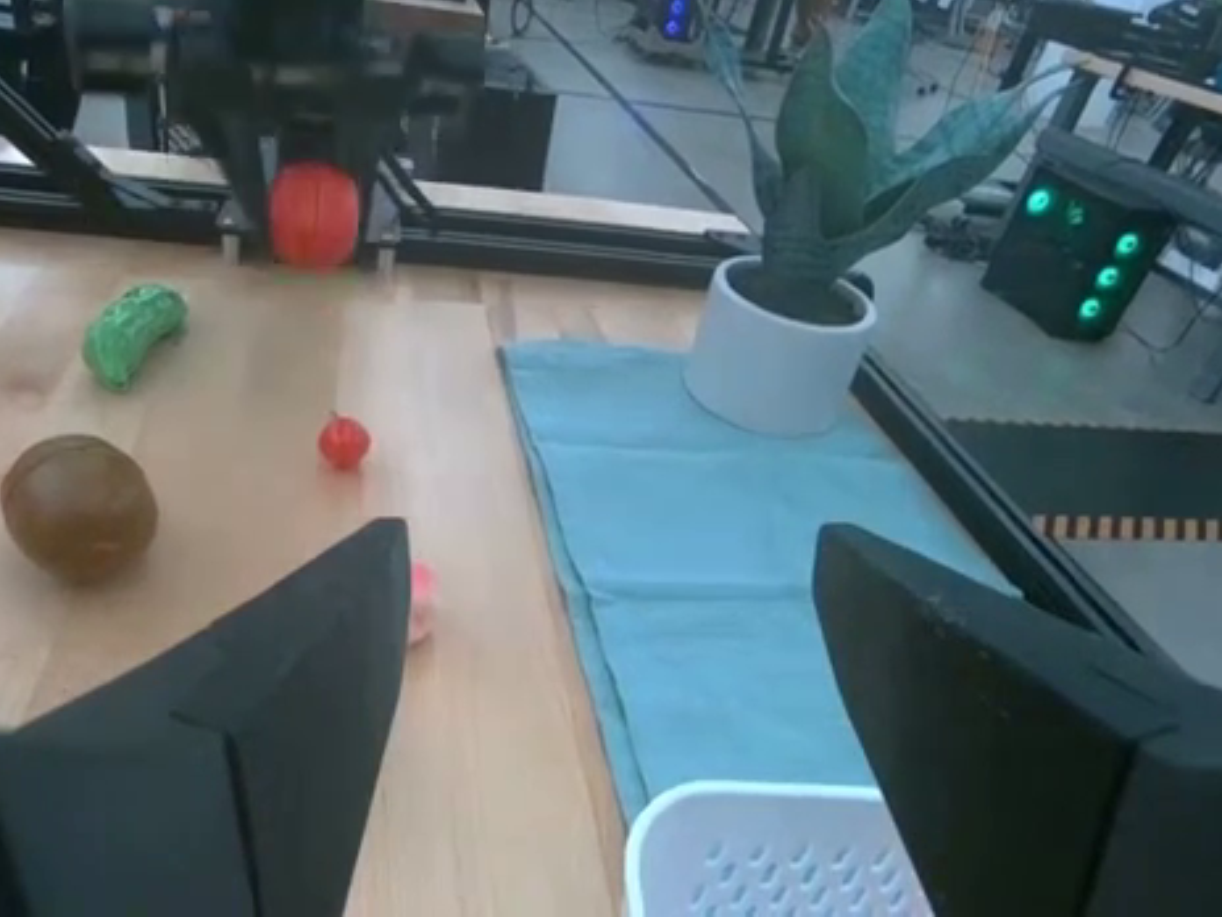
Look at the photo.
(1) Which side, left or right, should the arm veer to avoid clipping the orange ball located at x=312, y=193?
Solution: right
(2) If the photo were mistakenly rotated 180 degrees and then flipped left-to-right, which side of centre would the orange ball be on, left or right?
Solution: left
